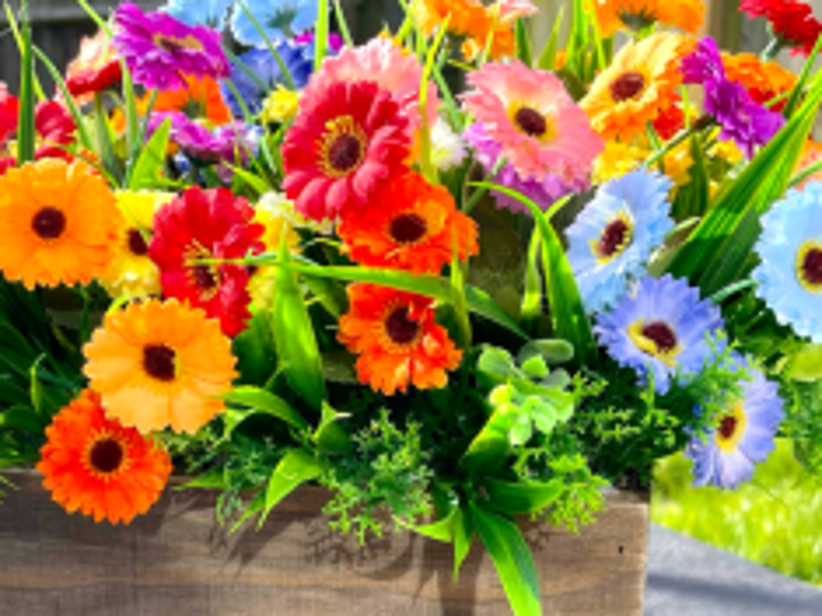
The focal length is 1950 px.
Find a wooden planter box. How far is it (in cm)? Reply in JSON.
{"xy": [243, 607], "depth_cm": 80.9}
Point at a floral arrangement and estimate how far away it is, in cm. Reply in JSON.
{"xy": [344, 257], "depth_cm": 77.2}
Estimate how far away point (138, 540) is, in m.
0.808
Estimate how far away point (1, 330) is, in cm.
79.8
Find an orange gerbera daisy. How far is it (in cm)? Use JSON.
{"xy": [162, 365], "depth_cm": 72.6}
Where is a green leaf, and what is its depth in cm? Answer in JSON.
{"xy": [512, 572], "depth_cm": 73.1}
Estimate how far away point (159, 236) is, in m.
0.741
